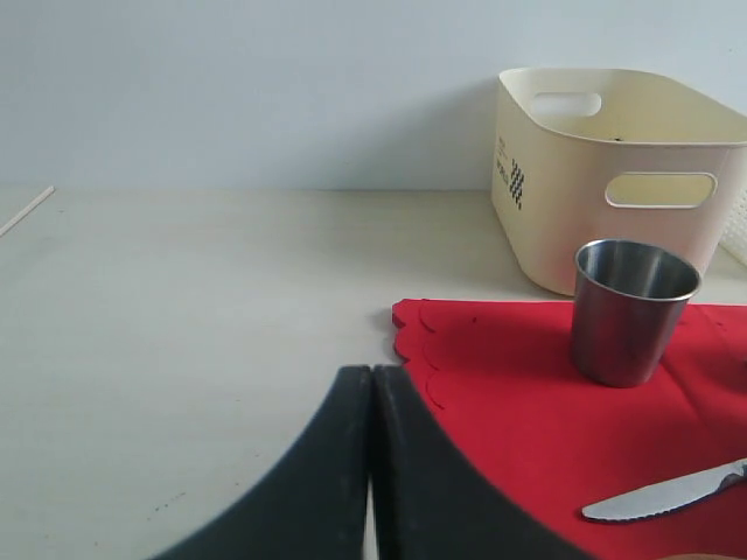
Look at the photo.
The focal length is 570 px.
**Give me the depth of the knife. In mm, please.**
312 millimeters.

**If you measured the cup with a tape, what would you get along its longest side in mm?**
102 millimeters.

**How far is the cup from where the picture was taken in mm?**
362 millimeters.

